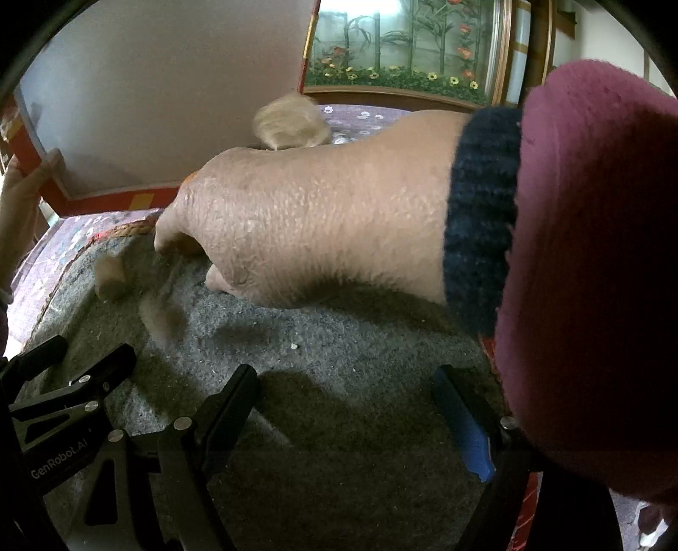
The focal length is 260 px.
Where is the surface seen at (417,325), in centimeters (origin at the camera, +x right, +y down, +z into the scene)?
(3.9, 1.3, 13.2)

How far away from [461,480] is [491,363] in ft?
0.199

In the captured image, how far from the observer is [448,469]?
0.087 meters

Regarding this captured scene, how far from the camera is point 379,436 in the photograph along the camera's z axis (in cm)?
9.9

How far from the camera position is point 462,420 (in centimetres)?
7.7

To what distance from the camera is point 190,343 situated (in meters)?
0.126

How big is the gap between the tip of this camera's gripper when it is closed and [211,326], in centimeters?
7.7

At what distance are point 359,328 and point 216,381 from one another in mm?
77

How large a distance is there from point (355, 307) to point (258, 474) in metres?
0.096

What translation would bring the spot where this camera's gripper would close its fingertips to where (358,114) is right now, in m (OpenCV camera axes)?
(0.032, -0.408, 0.294)

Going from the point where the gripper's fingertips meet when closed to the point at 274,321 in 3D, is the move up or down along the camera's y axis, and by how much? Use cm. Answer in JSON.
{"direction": "up", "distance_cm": 2.6}

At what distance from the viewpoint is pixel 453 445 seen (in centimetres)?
9.4

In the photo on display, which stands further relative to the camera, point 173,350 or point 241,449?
point 173,350

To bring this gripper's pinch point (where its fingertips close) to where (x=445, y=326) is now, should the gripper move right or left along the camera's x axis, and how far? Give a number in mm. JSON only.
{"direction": "right", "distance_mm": 54}

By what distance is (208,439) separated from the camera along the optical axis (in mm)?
61

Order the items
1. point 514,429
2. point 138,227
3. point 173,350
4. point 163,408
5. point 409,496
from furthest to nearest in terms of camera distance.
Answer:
point 138,227, point 173,350, point 163,408, point 409,496, point 514,429

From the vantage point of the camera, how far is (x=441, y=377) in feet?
0.329

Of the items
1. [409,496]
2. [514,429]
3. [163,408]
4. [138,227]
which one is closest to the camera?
[514,429]

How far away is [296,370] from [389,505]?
7.4 cm

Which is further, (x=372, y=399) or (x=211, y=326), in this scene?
(x=211, y=326)

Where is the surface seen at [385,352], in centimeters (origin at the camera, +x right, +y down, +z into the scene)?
(2.1, 2.5, 12.4)

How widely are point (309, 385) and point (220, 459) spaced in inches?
2.25

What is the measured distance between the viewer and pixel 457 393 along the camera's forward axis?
0.279 feet

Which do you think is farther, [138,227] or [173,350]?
[138,227]

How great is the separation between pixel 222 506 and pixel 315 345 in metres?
0.091

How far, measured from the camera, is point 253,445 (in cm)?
9.7

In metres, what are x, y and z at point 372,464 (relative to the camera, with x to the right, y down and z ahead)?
(0.013, 0.067, 0.092)
